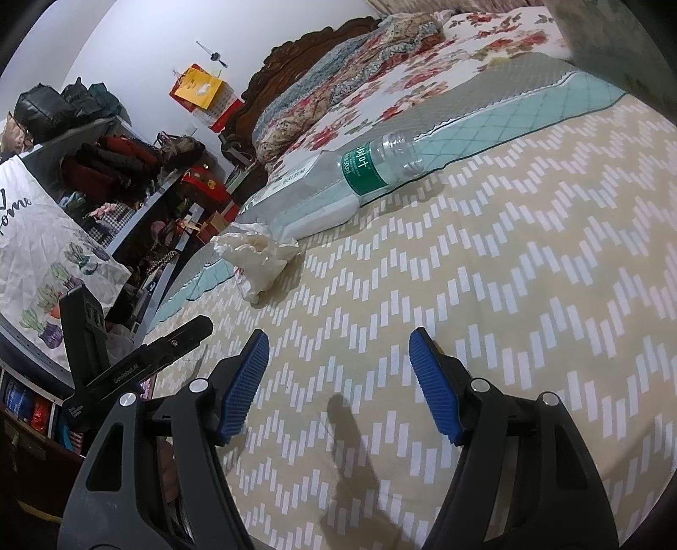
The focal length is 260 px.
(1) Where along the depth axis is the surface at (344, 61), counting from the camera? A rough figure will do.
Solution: 1389 mm
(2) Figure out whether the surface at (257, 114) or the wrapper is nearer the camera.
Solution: the wrapper
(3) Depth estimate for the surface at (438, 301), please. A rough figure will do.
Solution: 130 mm
